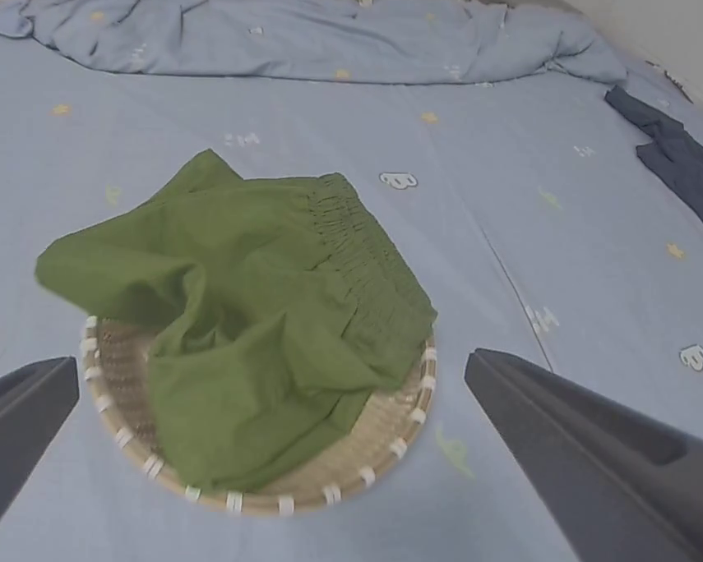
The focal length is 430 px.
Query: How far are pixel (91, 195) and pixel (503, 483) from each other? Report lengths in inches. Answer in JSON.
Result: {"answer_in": 20.4}
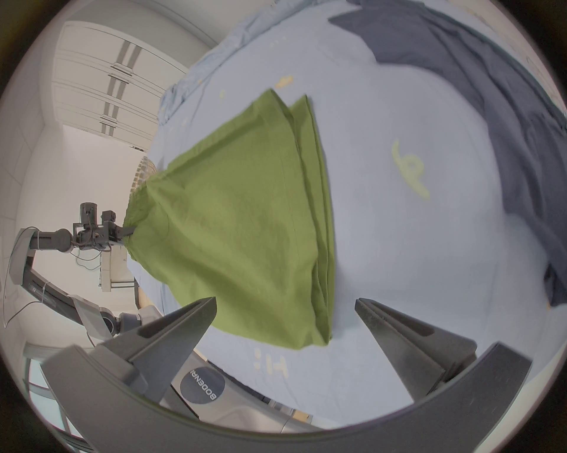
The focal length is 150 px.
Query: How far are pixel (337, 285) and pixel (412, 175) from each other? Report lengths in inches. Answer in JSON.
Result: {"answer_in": 4.2}
